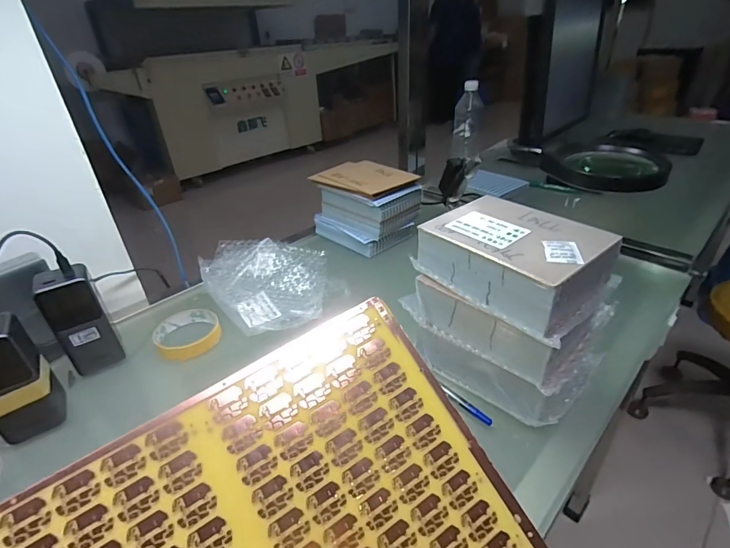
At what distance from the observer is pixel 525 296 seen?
339mm

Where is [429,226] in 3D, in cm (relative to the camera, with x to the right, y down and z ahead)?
(6.6, -4.9, 40.9)

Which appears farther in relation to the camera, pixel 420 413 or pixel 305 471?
pixel 420 413

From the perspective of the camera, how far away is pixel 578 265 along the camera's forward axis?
13.20 inches

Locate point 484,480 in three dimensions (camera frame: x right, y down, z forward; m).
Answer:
(0.065, 0.112, 0.216)

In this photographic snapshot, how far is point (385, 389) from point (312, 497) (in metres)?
0.067

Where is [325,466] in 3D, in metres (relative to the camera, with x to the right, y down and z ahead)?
(-0.021, 0.101, 0.207)

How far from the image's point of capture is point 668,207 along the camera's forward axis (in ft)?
3.804

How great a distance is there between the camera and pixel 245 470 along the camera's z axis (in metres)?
0.201

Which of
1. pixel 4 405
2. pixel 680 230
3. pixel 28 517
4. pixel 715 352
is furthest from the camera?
pixel 715 352

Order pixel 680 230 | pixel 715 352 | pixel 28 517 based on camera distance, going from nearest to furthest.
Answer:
pixel 28 517 → pixel 680 230 → pixel 715 352

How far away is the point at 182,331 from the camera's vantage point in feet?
1.837

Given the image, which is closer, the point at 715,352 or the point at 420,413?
the point at 420,413

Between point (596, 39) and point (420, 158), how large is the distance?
617 millimetres

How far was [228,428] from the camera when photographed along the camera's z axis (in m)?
0.208

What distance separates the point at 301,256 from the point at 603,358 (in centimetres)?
43.3

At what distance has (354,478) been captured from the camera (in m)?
0.207

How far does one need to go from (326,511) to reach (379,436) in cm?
4.5

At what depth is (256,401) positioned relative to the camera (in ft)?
0.706

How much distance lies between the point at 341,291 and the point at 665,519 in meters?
1.095

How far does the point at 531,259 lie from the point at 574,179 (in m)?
0.284

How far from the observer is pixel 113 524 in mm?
182
